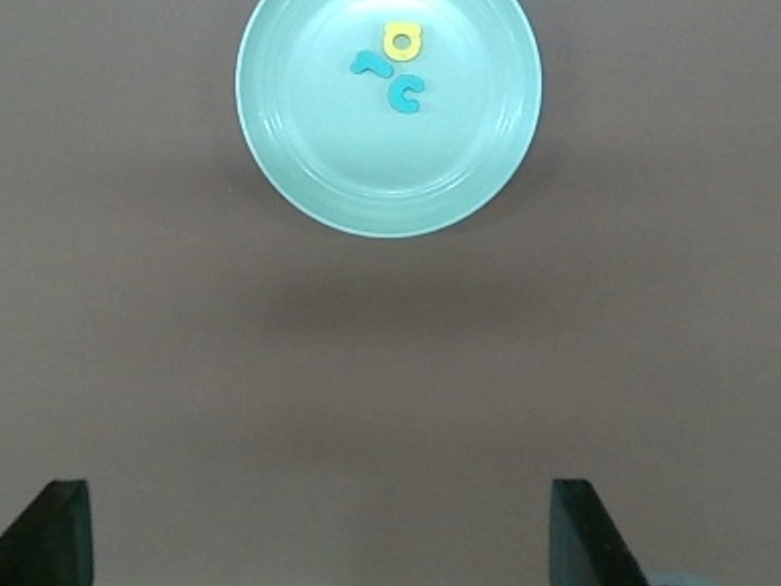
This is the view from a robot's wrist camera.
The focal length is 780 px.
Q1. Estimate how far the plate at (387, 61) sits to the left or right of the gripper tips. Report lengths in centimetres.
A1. Measured sideways from the fingers, the position of the plate at (387, 61) is 1.9 cm right.

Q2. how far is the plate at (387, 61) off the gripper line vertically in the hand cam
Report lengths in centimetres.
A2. On the wrist cam picture, the plate at (387, 61) is away from where the fingers aim, vertically, by 12.4 cm up.

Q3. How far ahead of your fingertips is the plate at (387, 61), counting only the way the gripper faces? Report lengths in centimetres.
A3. Along where the gripper points, the separation between its tips and the plate at (387, 61) is 36.6 cm.

